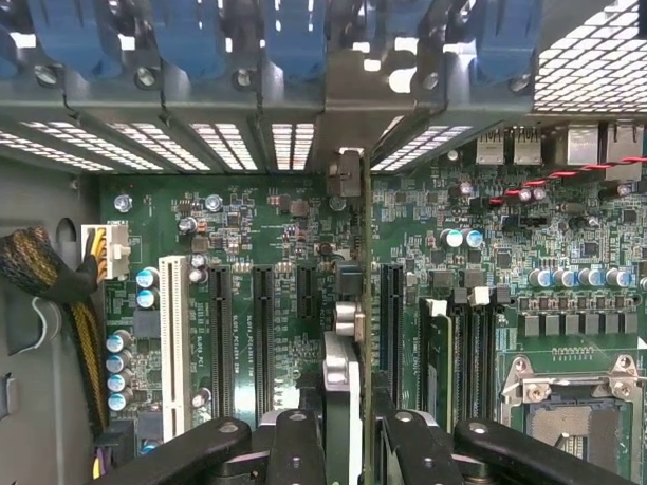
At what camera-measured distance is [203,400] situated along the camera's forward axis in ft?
0.64

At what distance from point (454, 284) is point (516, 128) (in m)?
0.08

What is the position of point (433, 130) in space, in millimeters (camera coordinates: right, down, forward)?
(31, -31, 117)

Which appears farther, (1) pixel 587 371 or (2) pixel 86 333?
(1) pixel 587 371

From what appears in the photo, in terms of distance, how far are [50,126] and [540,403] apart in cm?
23.8

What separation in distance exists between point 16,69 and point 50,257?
6.6cm

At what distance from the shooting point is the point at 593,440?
0.705 ft

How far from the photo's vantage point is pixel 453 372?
20.7 centimetres

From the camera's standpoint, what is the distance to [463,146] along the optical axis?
0.655 feet

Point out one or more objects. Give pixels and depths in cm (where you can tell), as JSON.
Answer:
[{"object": "gpu", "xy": [365, 306]}, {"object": "green motherboard", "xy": [264, 232], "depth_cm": 20.1}, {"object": "blue latches", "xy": [287, 32], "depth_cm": 7.8}]

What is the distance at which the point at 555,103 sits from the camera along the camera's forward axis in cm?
15.8

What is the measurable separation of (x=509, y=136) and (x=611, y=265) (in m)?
0.09

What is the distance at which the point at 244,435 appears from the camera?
0.09 metres

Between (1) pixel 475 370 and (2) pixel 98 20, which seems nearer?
(2) pixel 98 20

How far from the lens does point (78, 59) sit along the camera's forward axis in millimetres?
79

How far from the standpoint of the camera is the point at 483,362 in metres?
0.21

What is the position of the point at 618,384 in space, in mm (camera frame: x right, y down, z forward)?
(151, 72, 211)

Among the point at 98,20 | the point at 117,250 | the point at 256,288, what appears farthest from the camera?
the point at 256,288
